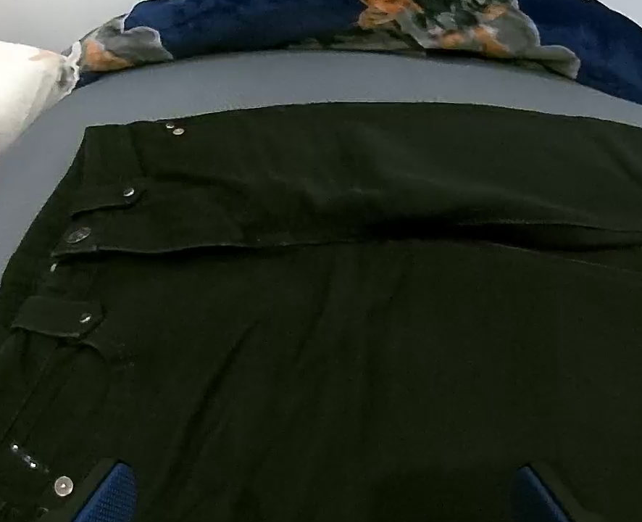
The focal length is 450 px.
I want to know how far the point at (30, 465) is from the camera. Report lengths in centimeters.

16.8 cm.

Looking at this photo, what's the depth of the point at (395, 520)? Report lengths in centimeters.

15.7 cm.

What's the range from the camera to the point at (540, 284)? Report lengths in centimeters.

24.6 cm.

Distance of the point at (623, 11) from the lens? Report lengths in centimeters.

48.3 cm.

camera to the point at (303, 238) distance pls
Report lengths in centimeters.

26.9 cm.

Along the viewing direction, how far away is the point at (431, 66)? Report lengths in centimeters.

49.7 cm.

